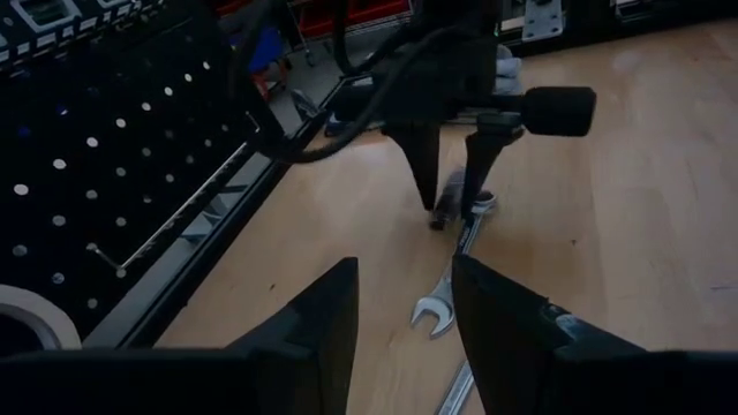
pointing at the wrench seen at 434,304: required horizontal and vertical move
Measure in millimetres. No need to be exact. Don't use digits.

Right thirty-four millimetres, then down ninety-seven millimetres

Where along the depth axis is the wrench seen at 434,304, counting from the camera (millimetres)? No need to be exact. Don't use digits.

Two hundred sixty-four millimetres

